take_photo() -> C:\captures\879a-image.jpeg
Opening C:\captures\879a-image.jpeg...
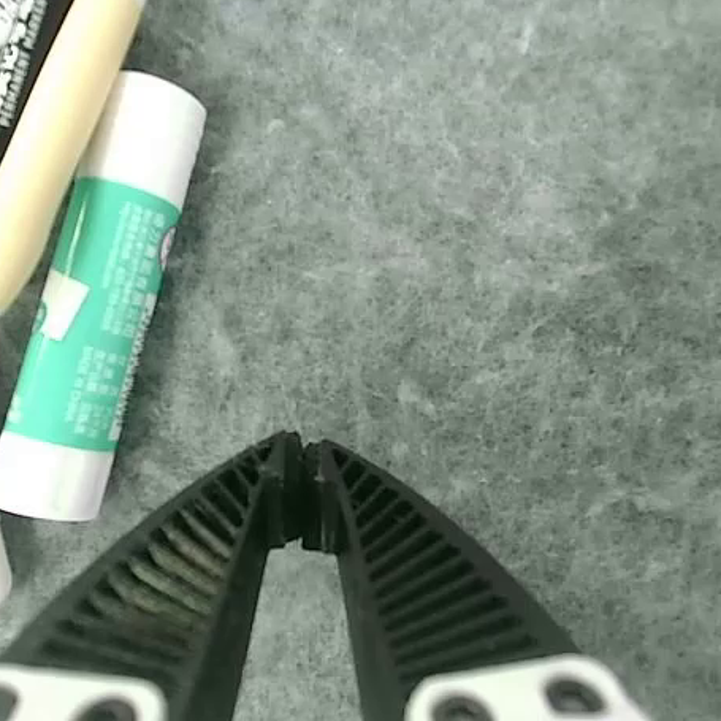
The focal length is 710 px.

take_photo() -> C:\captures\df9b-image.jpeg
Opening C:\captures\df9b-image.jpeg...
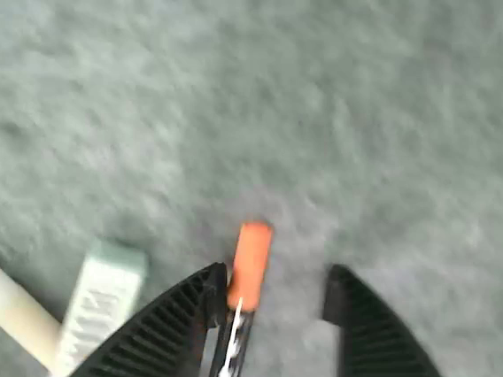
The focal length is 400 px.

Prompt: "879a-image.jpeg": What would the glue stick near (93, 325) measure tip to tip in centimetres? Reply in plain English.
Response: close to 8.0 centimeters

